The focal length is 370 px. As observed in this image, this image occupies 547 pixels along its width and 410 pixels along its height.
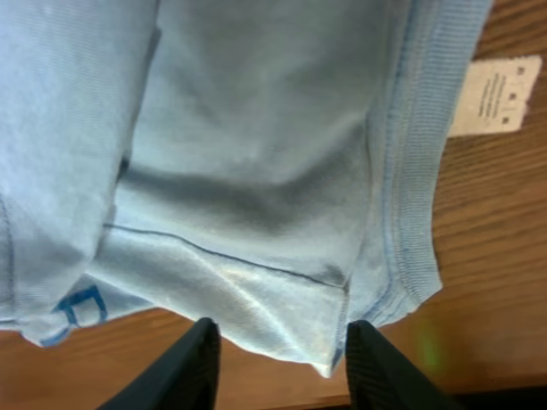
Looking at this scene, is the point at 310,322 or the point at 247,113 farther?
the point at 310,322

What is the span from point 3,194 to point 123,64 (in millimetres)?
68

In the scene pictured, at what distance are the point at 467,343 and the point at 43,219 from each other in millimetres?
239

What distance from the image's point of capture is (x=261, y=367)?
0.26 metres

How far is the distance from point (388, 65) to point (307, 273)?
0.10m

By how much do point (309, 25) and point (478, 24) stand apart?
0.156 ft

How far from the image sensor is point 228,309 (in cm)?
18.4

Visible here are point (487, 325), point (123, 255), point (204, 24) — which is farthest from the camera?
point (487, 325)

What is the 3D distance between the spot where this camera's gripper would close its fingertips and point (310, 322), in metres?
0.09

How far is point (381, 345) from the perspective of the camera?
0.249 feet

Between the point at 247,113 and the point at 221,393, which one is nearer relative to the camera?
the point at 247,113

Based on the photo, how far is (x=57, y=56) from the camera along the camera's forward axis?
0.10 m

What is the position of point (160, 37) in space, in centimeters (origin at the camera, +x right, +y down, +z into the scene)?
(-3.3, -4.9, 10.8)

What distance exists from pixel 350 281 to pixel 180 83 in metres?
0.11

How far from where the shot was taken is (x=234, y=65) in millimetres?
113

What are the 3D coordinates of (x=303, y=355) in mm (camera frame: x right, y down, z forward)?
(16, 82, 199)

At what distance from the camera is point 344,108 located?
0.400ft

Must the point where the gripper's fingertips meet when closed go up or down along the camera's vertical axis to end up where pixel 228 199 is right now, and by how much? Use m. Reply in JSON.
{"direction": "up", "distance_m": 0.036}

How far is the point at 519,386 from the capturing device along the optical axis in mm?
255

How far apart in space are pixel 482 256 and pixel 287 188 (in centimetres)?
10.2

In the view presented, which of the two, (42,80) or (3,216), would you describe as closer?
(42,80)

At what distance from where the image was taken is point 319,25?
104mm

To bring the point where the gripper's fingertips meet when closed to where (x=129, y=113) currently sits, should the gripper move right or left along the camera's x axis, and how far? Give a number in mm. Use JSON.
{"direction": "left", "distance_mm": 49}

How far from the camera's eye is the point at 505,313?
203 millimetres

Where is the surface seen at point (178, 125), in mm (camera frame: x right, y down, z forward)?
(-33, -27, 128)

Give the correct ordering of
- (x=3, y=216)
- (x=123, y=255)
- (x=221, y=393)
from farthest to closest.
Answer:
(x=221, y=393) → (x=123, y=255) → (x=3, y=216)

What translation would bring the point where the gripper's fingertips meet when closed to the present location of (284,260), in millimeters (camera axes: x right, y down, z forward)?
(3, -10, 67)
